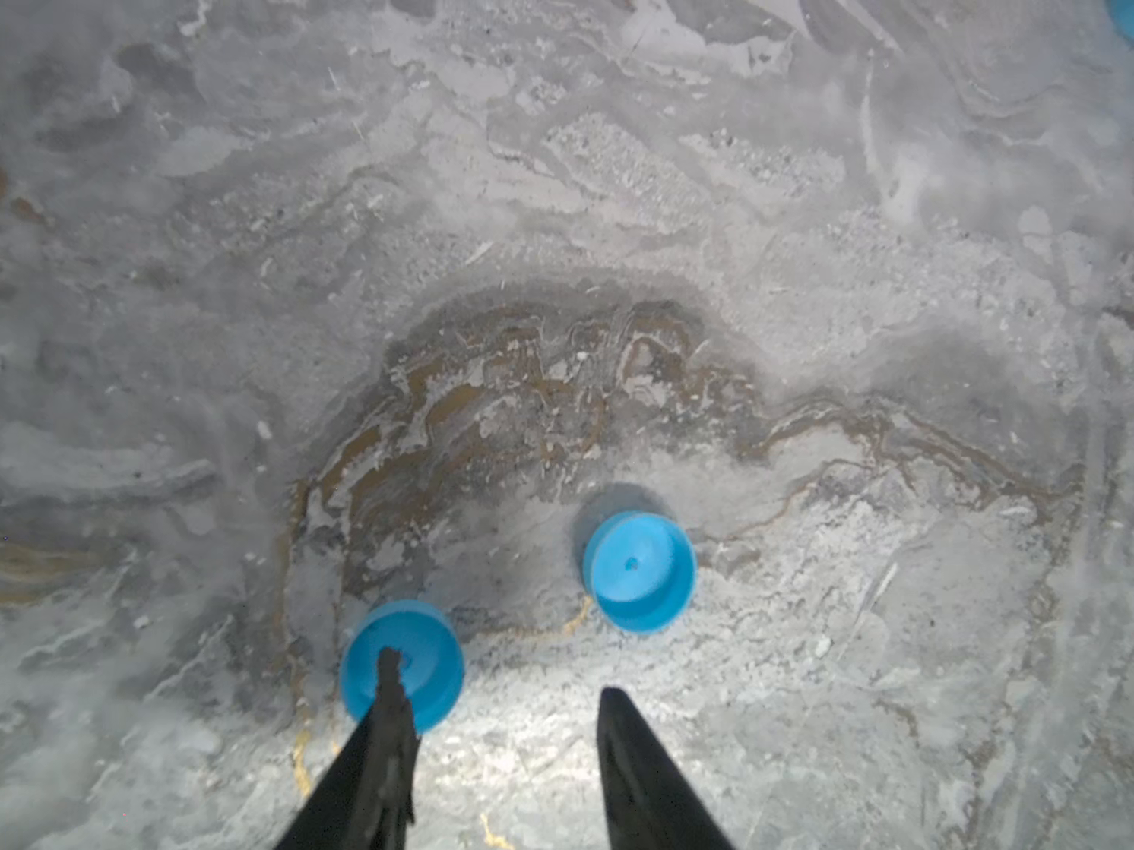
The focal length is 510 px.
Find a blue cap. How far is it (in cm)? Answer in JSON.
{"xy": [639, 564], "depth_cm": 12.3}
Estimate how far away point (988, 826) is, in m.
0.148
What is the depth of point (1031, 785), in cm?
15.1
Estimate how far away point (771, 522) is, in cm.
13.4
